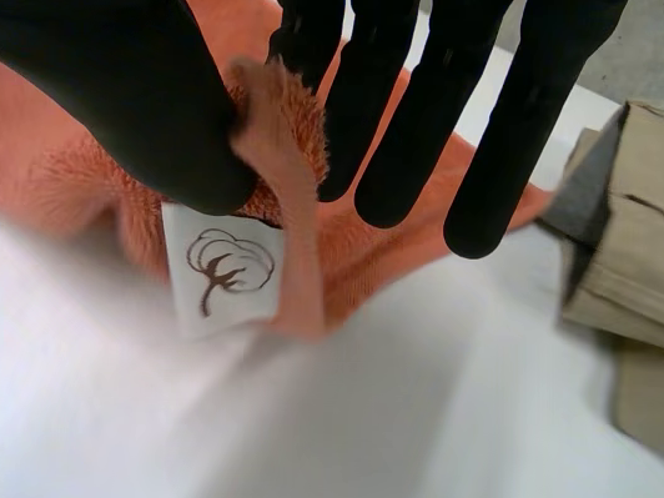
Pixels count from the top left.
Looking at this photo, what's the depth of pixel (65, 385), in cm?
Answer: Pixel (65, 385) sits about 19.3 centimetres away.
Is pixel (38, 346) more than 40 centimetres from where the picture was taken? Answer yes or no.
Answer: No
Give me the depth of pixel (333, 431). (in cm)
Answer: Approximately 21.1 centimetres.
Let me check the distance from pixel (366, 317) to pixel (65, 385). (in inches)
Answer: It's about 5.5 inches.
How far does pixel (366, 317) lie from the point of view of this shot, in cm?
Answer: 25.2 centimetres, roughly.
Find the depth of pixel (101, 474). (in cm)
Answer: About 17.9 centimetres from the camera.
